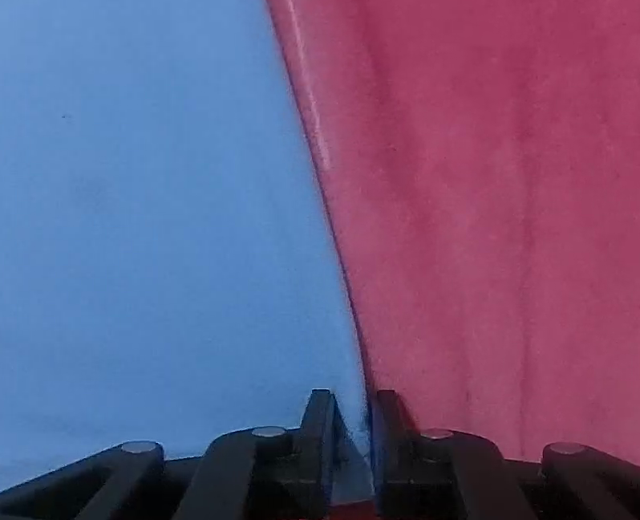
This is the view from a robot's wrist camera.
the pink blanket at pixel x=524, y=196 compared to pixel x=481, y=499, nearer ... pixel x=481, y=499
pixel x=306, y=329 z-depth (m) ... 0.15
the pink blanket at pixel x=524, y=196 ↔ pixel x=243, y=383 distance (m) ... 0.09
farther object (pixel x=69, y=267 | pixel x=637, y=188) ... pixel x=69, y=267
pixel x=490, y=380 observed depth (m) ... 0.14
measured distance pixel x=637, y=188 to pixel x=490, y=380 (m) ... 0.07
foreground pick, pixel x=525, y=39 vs pixel x=243, y=383 ... pixel x=243, y=383
